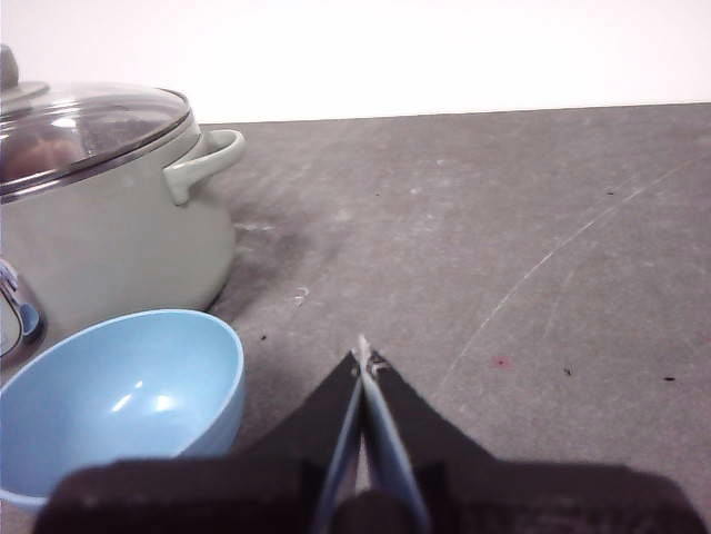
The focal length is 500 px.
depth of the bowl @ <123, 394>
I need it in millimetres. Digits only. 285
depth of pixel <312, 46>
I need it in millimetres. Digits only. 743
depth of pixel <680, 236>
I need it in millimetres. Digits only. 394
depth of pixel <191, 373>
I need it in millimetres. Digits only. 285
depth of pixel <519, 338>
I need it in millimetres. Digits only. 317
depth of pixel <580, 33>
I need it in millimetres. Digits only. 651
